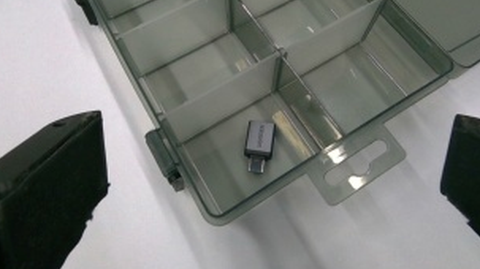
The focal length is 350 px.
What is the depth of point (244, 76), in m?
0.160
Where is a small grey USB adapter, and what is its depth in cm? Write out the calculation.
Position in the image: (259, 146)
Opposite edges: (254, 171), (263, 123)
Size in the image = √((263 - 254)² + (171 - 123)²) = 49 px
Actual size ≈ 2.6 cm
Distance = focal length · actual size / size in the image = 350 · 2.6 / 49 = 18.6 cm
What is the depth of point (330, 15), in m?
0.219
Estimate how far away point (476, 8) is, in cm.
21.7
